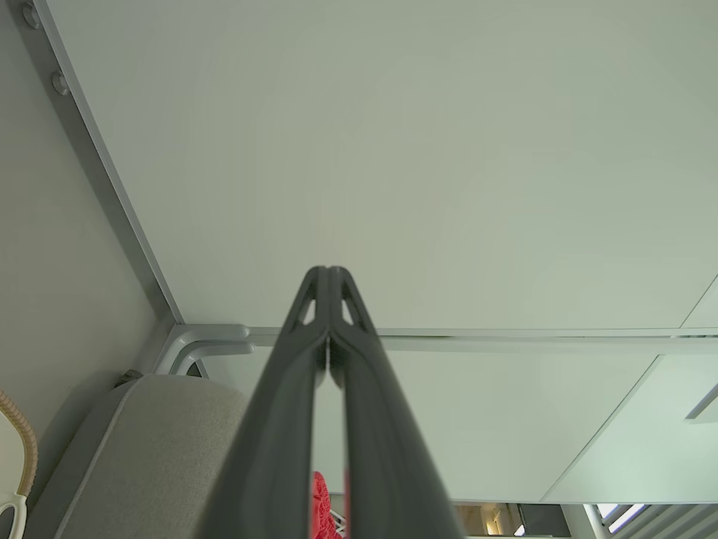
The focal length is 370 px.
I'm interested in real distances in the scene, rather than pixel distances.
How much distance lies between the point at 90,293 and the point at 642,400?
1400 mm

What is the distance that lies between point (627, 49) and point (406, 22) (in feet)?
1.043

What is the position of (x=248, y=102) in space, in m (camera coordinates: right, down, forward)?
(-0.175, -0.268, 0.570)

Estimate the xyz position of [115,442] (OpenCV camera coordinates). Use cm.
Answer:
(-42.2, 30.1, 56.6)

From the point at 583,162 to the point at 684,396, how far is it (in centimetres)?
83.4

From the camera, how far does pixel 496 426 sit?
1101mm

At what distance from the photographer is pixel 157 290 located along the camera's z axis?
802 millimetres

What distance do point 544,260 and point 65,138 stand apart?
3.124 ft

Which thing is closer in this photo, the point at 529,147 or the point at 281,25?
the point at 281,25

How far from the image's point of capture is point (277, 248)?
0.730 m

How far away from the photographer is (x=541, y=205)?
0.687m

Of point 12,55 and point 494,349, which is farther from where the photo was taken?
point 494,349

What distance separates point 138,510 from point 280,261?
491 mm

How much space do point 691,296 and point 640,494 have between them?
98.7cm

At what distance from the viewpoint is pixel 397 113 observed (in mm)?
594

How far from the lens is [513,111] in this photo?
59.3cm

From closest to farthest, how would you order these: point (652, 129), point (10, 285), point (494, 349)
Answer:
1. point (10, 285)
2. point (652, 129)
3. point (494, 349)

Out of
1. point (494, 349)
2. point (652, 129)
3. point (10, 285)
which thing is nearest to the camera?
point (10, 285)

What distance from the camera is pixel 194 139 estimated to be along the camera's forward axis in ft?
1.960

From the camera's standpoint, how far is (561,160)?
639mm

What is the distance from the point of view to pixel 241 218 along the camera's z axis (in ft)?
2.256

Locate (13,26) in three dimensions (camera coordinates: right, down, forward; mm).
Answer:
(-553, -396, 505)

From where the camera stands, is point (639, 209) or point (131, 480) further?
point (639, 209)
